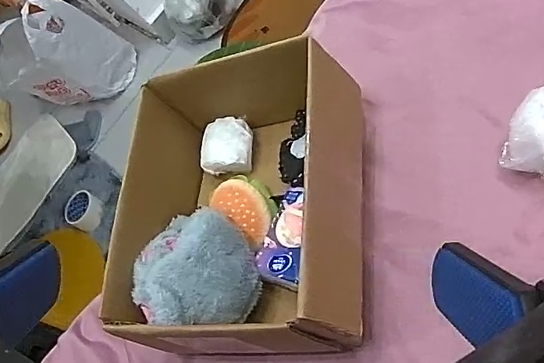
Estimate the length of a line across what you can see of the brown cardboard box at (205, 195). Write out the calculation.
Physical size: about 16.9 cm
Edge pixels: (120, 195), (361, 195)
Size in pixels = 361 - 120 = 241 px
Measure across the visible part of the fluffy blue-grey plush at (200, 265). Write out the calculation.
Physical size: about 8.3 cm
Edge pixels: (134, 268), (254, 263)
Size in pixels = sqrt((254 - 134)^2 + (268 - 263)^2) = 120 px
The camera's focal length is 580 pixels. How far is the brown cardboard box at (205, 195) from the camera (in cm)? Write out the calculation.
Depth = focal length * physical size / size in pixels = 580 * 16.9 / 241 = 40.7 cm
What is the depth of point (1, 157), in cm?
165.8
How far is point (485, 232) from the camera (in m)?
0.337
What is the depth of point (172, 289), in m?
0.360
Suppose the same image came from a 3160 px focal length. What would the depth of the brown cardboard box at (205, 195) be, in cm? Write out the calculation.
Depth = focal length * physical size / size in pixels = 3160 * 16.9 / 241 = 221.6 cm
